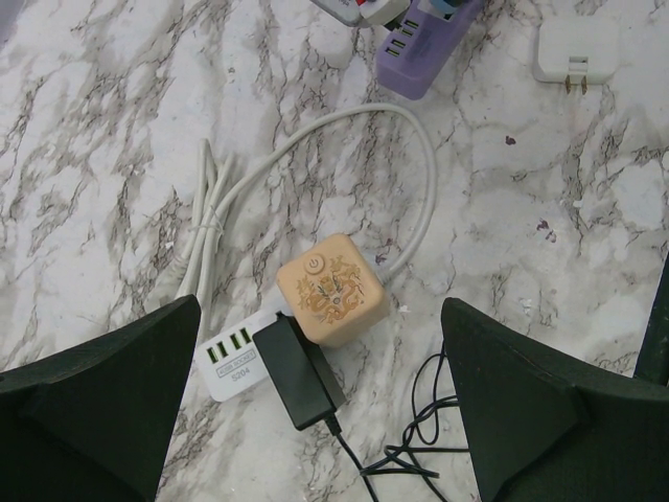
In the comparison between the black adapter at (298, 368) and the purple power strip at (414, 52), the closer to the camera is the black adapter.
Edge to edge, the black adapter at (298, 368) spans 4 cm.
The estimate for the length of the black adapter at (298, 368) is 7 cm.
